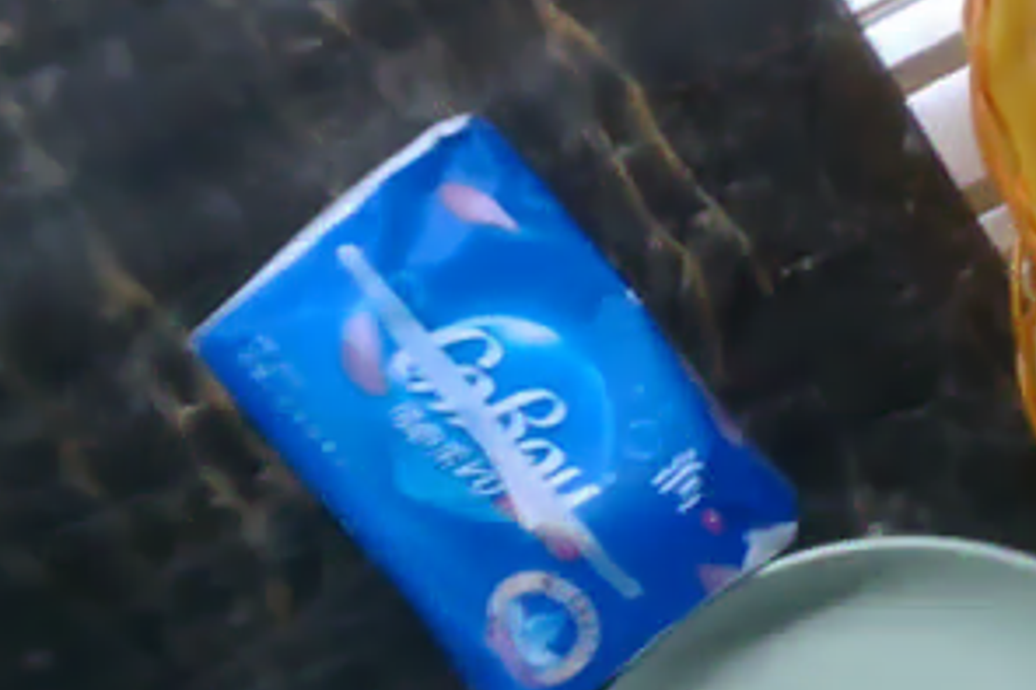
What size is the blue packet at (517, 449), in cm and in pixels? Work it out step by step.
True span ~ 13.8 cm
Edges: (325, 215), (663, 626)
Apparent span = sqrt((663 - 325)**2 + (626 - 215)**2) = 532 px
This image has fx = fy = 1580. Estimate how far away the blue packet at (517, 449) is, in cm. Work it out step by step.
Distance from the camera = focal length * true span / apparent span = 1580 * 13.8 / 532 = 41.0 cm
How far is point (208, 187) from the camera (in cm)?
45.6
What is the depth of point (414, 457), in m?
0.408
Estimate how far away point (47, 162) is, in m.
0.457
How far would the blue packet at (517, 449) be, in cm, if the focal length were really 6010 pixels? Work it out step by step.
Distance from the camera = focal length * true span / apparent span = 6010 * 13.8 / 532 = 155.9 cm
